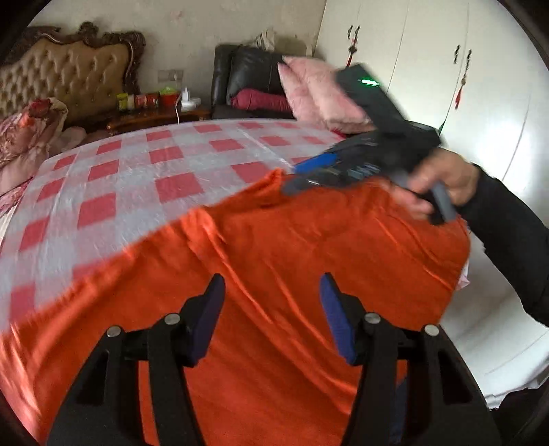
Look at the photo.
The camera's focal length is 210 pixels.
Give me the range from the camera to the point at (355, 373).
11.9 centimeters, roughly.
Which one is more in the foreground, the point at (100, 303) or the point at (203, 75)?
It's the point at (100, 303).
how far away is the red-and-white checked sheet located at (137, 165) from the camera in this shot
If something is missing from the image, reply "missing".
28.2 centimeters or so.
